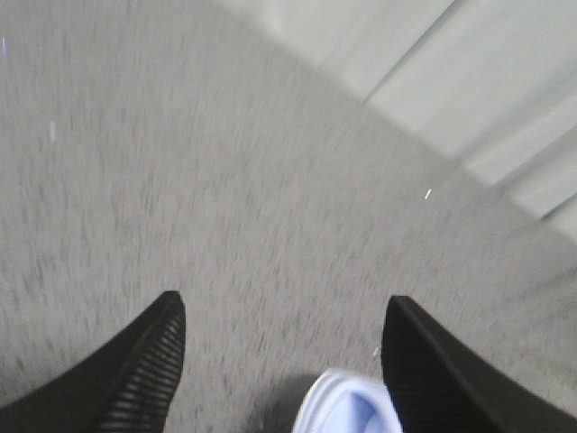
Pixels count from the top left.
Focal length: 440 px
Query: What's the as-the-crow-flies distance from the spot at pixel (438, 63) to the spot at pixel (79, 270), in inches? Return JSON.
Result: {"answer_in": 17.3}
Query: Quick one: depth of the spot at pixel (352, 85), in inches? Return JSON.
Result: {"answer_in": 20.8}
Query: which one closer to camera, the spot at pixel (438, 63) or the spot at pixel (79, 270)? Return JSON.
Result: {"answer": "spot at pixel (79, 270)"}
Query: Estimate the camera's range to the spot at pixel (491, 56). (Unit: inches) Return JSON.
Result: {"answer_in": 20.0}
Query: Can you estimate how far the spot at pixel (352, 85) is from the spot at pixel (60, 344), in inches? Return JSON.
Result: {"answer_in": 16.8}
Query: How far away does the spot at pixel (433, 217) sit from the point where this was shot, in inches? Return JSON.
Result: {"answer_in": 19.0}
Query: Estimate the distance from the camera to the spot at pixel (111, 18). (Unit: inches) Return JSON.
Result: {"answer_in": 13.2}
